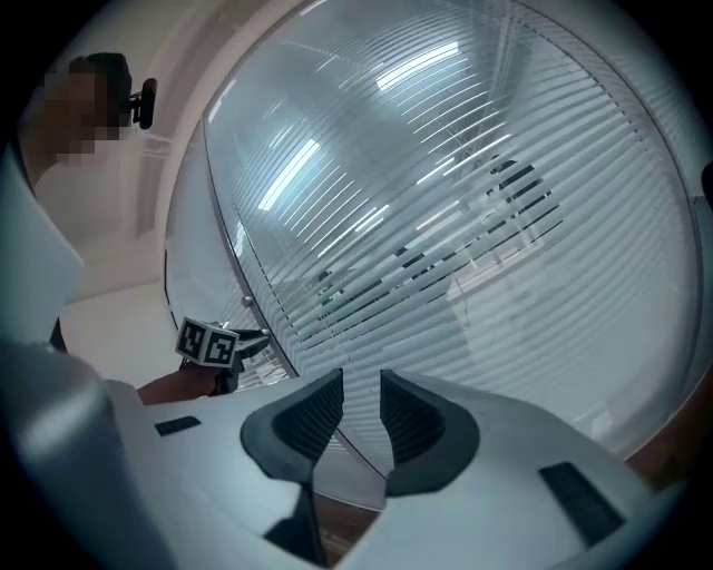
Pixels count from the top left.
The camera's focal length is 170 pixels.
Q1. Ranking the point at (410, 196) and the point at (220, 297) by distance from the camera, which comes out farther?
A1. point at (220, 297)

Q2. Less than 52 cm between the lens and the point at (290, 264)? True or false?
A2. True

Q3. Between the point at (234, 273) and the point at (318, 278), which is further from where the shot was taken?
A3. point at (234, 273)

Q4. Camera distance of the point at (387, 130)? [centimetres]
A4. 19.6

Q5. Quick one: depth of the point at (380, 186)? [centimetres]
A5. 21.8

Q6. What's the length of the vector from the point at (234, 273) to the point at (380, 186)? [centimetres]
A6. 39.4

